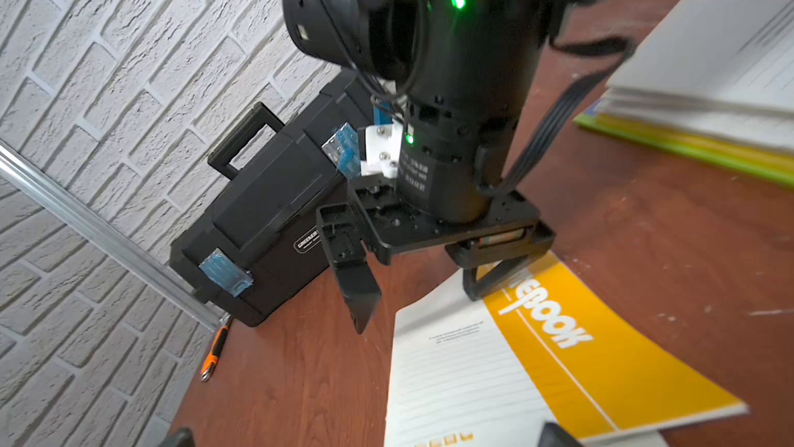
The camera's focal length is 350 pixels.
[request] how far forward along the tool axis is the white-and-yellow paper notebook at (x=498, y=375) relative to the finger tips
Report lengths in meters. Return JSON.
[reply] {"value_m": 0.100}
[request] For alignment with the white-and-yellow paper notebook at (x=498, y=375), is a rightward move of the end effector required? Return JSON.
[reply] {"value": true}
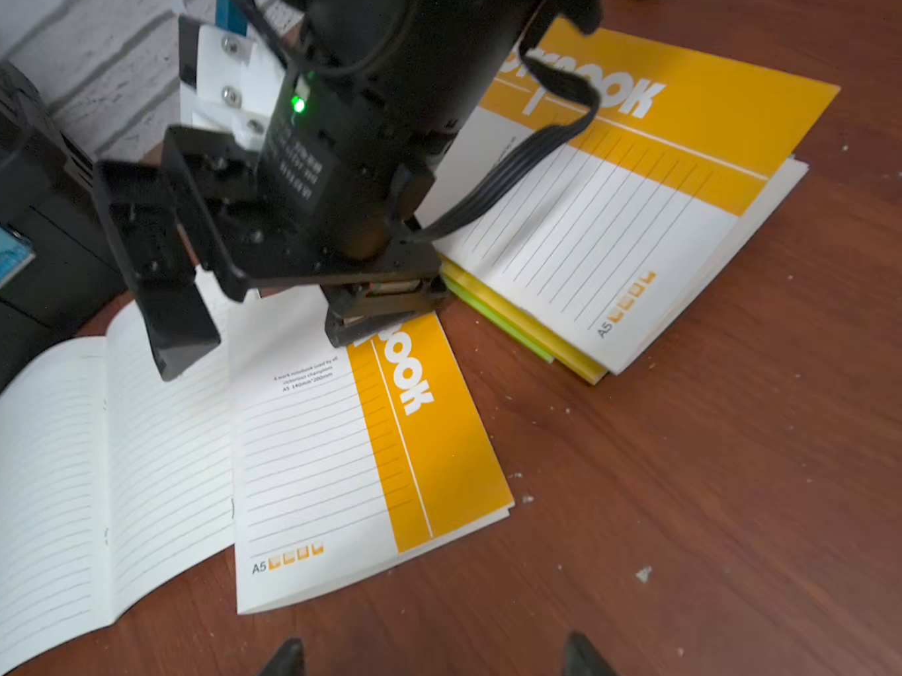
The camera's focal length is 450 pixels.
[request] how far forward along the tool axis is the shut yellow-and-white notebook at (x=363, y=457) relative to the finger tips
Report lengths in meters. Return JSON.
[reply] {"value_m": 0.148}
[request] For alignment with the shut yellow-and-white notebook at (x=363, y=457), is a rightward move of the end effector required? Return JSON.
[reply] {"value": false}
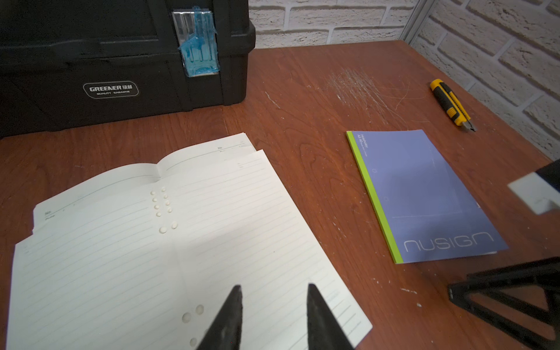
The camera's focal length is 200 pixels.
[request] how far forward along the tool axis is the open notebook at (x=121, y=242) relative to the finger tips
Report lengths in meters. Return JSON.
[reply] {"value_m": 0.102}
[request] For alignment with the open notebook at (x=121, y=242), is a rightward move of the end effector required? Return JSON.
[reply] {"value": false}
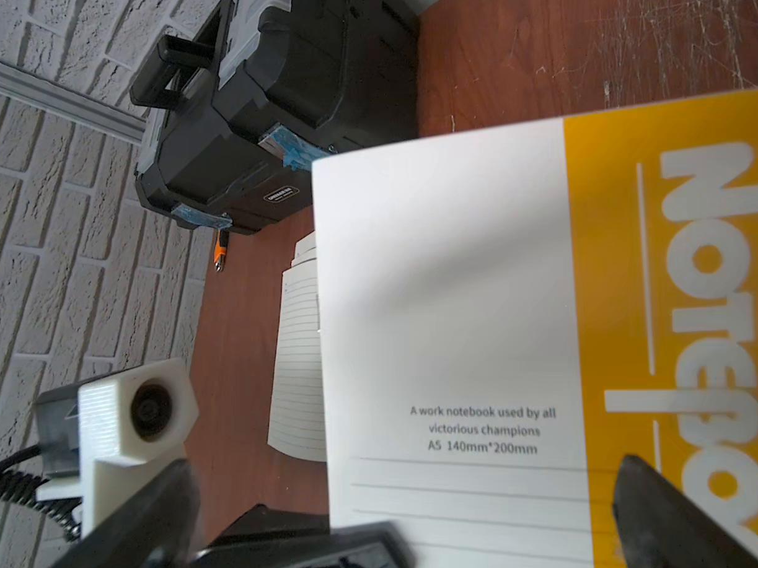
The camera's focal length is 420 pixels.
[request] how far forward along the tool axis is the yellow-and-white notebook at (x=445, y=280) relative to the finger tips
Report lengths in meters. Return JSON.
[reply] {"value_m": 0.053}
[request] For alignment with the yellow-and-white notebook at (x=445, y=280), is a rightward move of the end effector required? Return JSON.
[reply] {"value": true}
